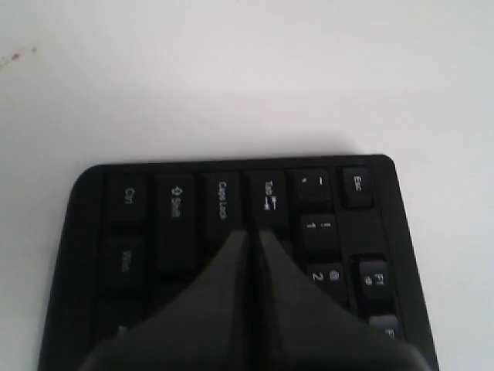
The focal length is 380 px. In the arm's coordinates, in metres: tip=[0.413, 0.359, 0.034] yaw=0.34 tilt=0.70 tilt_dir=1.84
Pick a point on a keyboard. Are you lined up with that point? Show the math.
Keyboard: at (147, 224)
Going straight down, the gripper lands at: (241, 284)
Error right in the image ≈ -0.039 m
Error up in the image ≈ 0.021 m
Image right, in the arm's axes = (cos(yaw), sin(yaw)) = (cos(0.34), sin(0.34)) = (0.943, 0.333)
Image up, in the arm's axes = (-sin(yaw), cos(yaw)) = (-0.333, 0.943)
Move = error right · image right + error up · image up = -0.039 · (0.943, 0.333) + 0.021 · (-0.333, 0.943) = (-0.044, 0.007) m
New position = tip + move = (0.413, 0.359) + (-0.044, 0.007) = (0.369, 0.366) m
Length of the move = √((-0.044)² + 0.007²) = 0.045 m
Lined up (within 0.02 m)? 0.045 ≥ 0.02, so no
